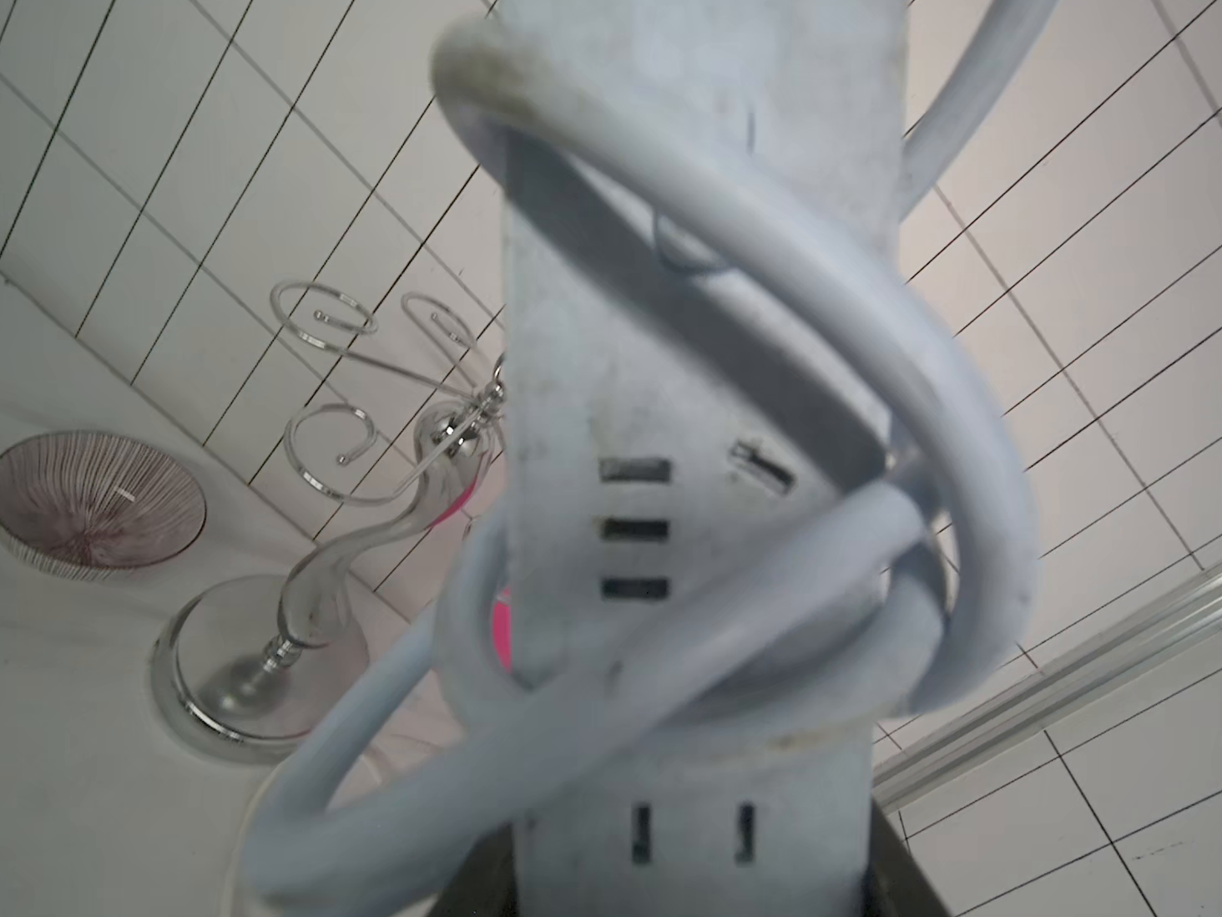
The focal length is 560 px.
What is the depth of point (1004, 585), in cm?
6.1
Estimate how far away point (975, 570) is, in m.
0.062
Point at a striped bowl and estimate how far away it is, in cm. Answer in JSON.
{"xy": [96, 506], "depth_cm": 42.2}
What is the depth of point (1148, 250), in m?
0.407
